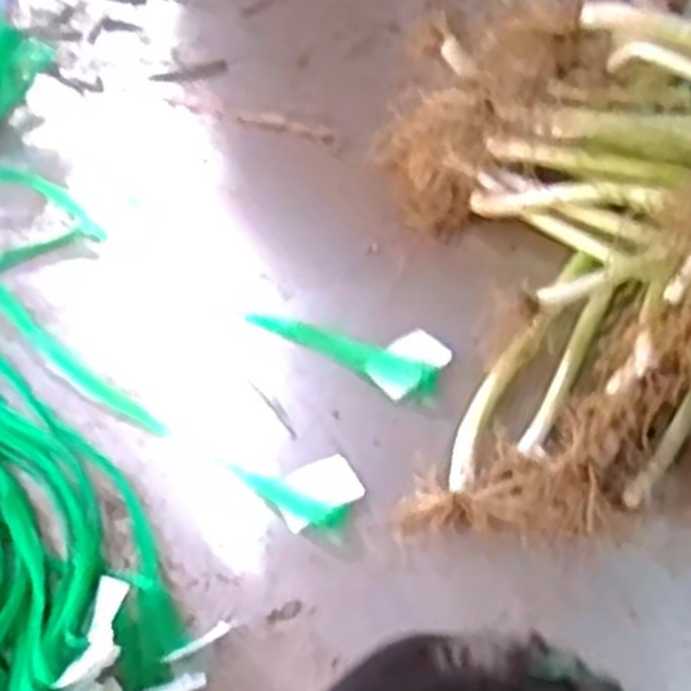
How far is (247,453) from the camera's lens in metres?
0.79

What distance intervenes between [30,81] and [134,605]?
524 millimetres

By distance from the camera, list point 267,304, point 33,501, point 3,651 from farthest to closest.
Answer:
point 267,304
point 33,501
point 3,651

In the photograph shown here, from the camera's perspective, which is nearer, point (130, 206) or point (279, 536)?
point (279, 536)

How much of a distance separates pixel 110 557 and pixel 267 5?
611 mm

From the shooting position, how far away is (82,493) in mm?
772

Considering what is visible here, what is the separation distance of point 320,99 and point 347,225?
6.14 inches

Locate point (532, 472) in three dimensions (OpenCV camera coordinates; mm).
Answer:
(128, 88, 742)

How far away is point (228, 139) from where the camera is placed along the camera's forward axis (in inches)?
38.90

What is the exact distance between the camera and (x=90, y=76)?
41.09 inches

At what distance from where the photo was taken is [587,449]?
2.428ft

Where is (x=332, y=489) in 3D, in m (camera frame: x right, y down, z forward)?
(-0.009, 0.103, 0.771)

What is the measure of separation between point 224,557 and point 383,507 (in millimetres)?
116

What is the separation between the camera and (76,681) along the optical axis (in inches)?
25.68

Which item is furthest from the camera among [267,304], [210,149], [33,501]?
[210,149]

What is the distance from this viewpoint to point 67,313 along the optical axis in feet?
2.89

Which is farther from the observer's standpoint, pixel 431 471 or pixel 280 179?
pixel 280 179

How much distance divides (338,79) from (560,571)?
523 mm

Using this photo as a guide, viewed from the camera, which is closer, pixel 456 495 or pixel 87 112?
pixel 456 495

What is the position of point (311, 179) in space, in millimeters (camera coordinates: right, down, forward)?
(-29, -143, 951)

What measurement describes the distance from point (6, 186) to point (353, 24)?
369 mm

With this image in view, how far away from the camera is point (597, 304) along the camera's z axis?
0.84 m

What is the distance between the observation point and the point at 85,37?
1.08 meters
